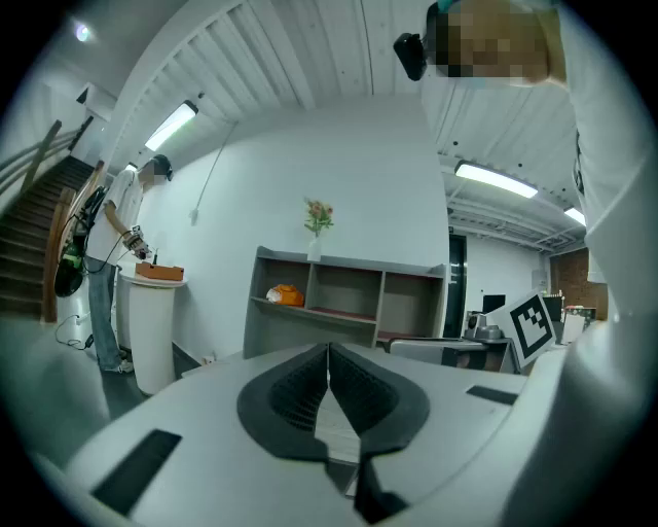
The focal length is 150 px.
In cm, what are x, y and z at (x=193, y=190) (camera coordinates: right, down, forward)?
(-151.5, -82.1, 130.9)

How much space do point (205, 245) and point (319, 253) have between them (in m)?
1.052

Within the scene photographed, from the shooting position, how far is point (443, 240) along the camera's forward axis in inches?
27.30

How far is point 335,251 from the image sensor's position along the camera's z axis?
0.814m

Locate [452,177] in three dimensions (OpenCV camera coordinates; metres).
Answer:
(1.793, -1.264, 1.731)

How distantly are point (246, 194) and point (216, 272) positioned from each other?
2.098 ft

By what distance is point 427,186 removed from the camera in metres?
0.750

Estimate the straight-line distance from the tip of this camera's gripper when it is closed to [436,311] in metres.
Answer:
0.663

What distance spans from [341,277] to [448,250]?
0.573 metres

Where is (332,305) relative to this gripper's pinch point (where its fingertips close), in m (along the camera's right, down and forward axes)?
(0.007, 0.154, 0.660)

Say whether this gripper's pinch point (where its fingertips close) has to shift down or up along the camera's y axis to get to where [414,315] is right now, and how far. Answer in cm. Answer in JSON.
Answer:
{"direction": "down", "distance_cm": 19.0}

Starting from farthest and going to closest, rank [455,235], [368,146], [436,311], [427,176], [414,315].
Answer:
[455,235]
[368,146]
[427,176]
[414,315]
[436,311]

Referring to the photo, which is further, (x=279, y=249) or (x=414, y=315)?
(x=279, y=249)

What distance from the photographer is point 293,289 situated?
2.482ft

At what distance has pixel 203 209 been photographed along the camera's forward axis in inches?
46.94

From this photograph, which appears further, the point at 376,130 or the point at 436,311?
the point at 376,130

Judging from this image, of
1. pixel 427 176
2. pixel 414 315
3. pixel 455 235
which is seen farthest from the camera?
pixel 455 235

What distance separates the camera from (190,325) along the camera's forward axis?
1018 millimetres

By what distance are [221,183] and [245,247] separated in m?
0.800

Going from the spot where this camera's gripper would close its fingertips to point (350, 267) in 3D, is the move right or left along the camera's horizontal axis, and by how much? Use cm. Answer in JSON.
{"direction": "right", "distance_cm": 7.9}

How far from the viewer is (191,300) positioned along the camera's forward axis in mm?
1051

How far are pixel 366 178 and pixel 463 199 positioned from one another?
2.568 m

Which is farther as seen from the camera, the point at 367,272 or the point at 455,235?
the point at 455,235

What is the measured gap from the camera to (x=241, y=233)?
1.002 meters

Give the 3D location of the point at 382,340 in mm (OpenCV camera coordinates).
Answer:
(229, 327, 609)

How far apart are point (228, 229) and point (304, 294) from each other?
802 millimetres

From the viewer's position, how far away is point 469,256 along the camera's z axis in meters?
2.952
